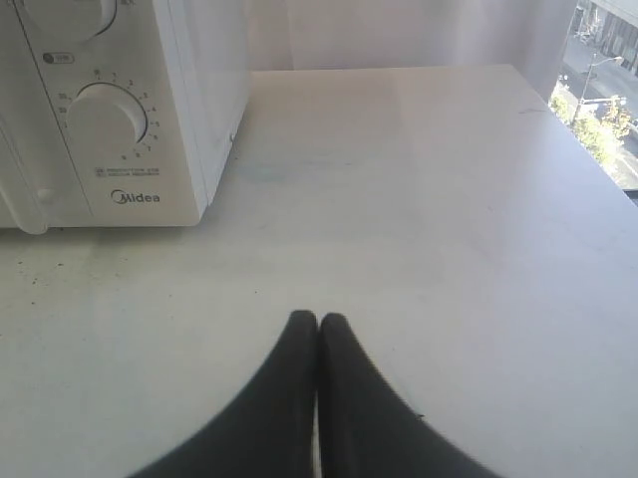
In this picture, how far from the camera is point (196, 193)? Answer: Looks like 38.3 cm.
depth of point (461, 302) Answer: 34.2 cm.
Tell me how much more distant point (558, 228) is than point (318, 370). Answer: Point (558, 228) is farther by 31.1 cm.
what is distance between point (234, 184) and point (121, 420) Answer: Estimated: 24.9 cm.
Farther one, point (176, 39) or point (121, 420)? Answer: Point (176, 39) is further away.
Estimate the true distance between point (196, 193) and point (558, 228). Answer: Somewhere around 29.3 cm.
